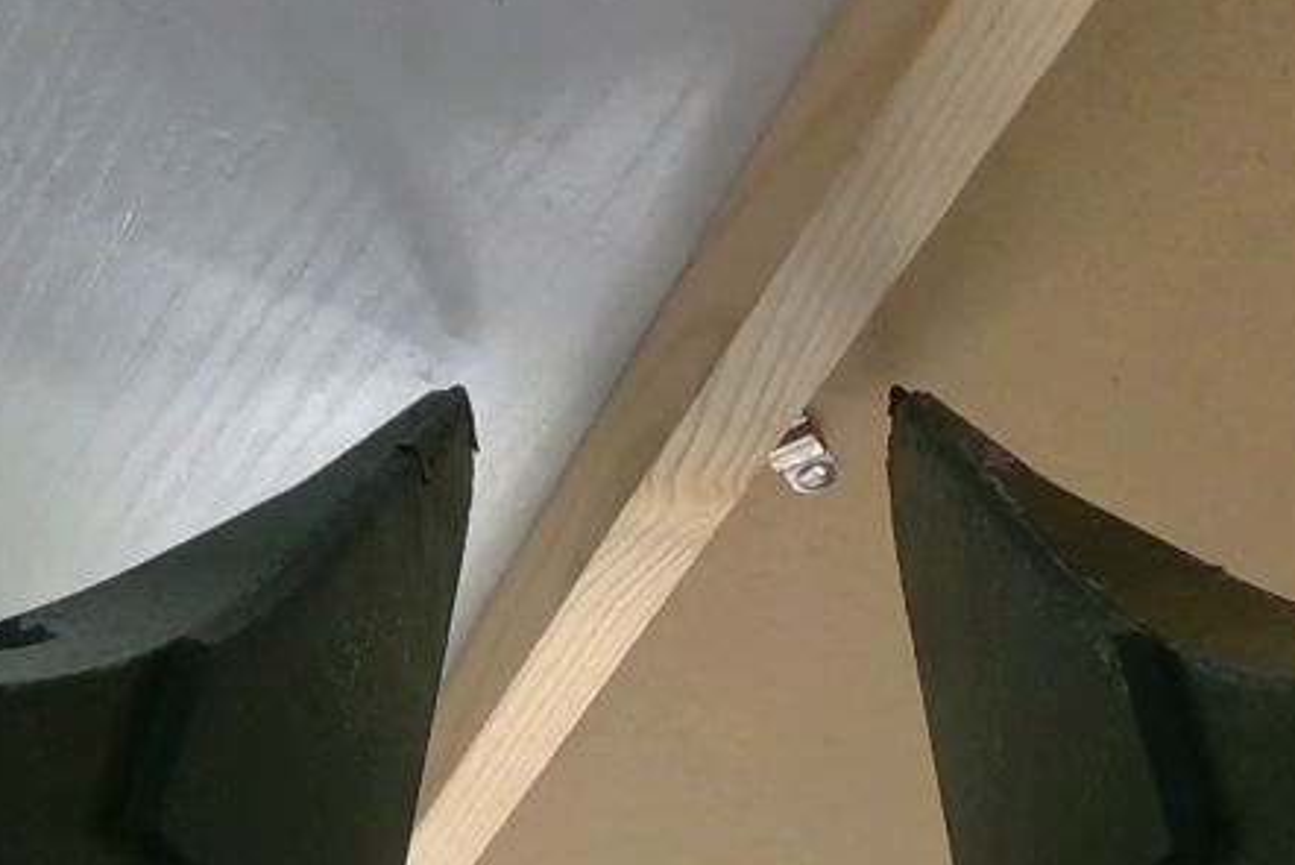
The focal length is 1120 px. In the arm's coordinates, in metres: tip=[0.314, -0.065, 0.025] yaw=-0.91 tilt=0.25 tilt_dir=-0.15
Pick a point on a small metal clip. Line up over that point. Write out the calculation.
Small metal clip: pixel (801, 461)
Spot straight below the gripper: (669, 426)
Offset right in the image ≈ 0.021 m
Offset up in the image ≈ -0.018 m
Image right, in the arm's axes = (cos(yaw), sin(yaw)) = (cos(-0.91), sin(-0.91)) = (0.614, -0.790)
Image up, in the arm's axes = (-sin(yaw), cos(yaw)) = (0.790, 0.614)
Move = offset right × image right + offset up × image up = 0.021 × (0.614, -0.790) + (-0.018) × (0.790, 0.614) = (-0.001, -0.028) m
New position = tip + move = (0.314, -0.065) + (-0.001, -0.028) = (0.313, -0.093) m
Length of the move = √((-0.001)² + (-0.028)²) = 0.028 m
Lined up before moving (within 0.02 m)? 0.028 ≥ 0.02, so no
